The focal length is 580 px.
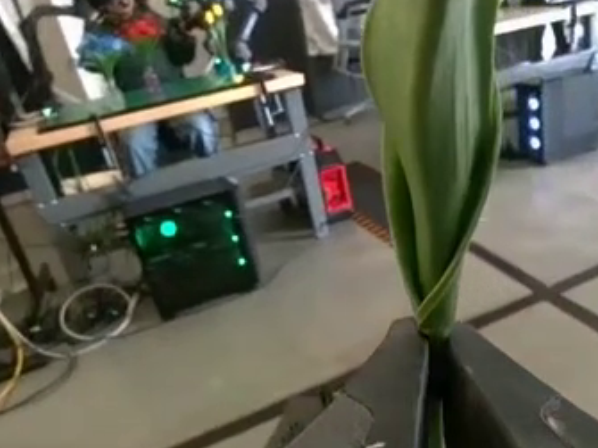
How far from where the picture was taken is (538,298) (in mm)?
2184

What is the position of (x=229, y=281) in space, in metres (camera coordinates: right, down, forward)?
(-0.317, 0.272, 2.791)

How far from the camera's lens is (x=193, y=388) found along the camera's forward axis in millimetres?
2202

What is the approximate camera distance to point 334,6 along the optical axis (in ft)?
15.608

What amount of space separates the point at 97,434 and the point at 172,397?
270 millimetres

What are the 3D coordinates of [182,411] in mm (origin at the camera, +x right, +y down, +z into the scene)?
(-402, 662, 2080)

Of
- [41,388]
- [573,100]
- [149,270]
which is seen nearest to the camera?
[41,388]

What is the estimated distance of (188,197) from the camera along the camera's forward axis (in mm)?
2659

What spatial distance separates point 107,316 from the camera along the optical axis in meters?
2.839

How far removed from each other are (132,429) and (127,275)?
103.8cm

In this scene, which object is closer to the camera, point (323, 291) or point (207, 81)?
point (323, 291)

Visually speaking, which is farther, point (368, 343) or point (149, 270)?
point (149, 270)

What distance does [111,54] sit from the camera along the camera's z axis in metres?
2.780

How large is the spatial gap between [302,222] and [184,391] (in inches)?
57.10

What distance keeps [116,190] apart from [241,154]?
595 mm

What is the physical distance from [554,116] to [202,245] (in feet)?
7.148

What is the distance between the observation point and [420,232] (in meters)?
0.096

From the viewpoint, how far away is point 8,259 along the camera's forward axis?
3563 mm

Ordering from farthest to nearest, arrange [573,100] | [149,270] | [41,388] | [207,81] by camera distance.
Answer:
[573,100]
[207,81]
[149,270]
[41,388]

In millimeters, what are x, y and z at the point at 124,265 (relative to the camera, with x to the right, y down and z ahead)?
(-846, 206, 2981)

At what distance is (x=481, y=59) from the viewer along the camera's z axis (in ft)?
0.298

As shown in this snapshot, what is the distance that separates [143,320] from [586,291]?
1.949 meters

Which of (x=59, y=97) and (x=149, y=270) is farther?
(x=59, y=97)
